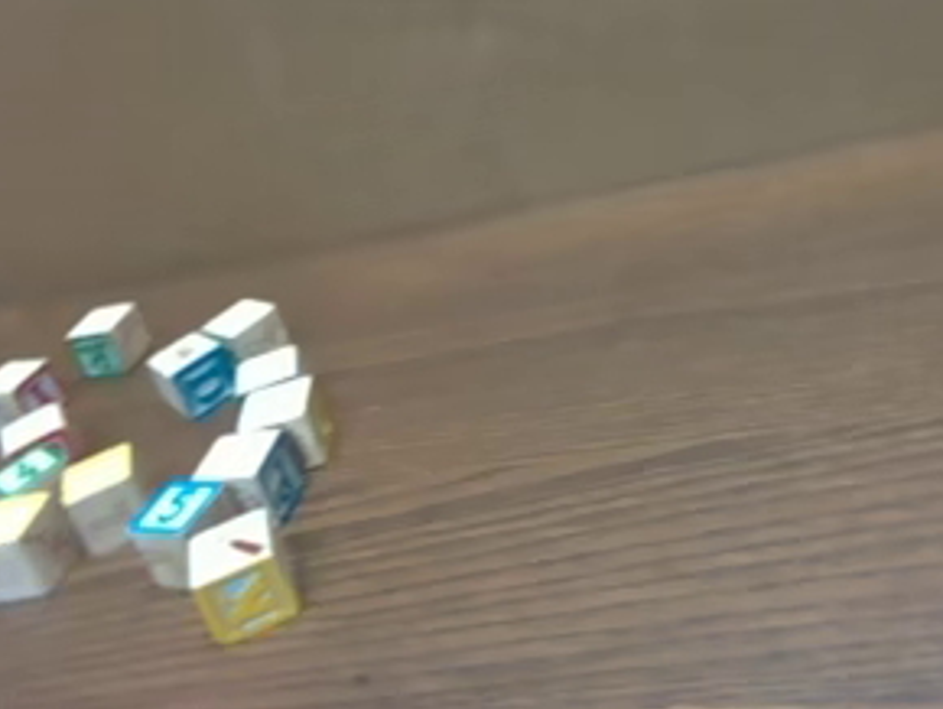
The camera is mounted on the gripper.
Prompt: Does the cube at <248, 600> measure wider than 0.07 meters across? (Y/N)
Response: N

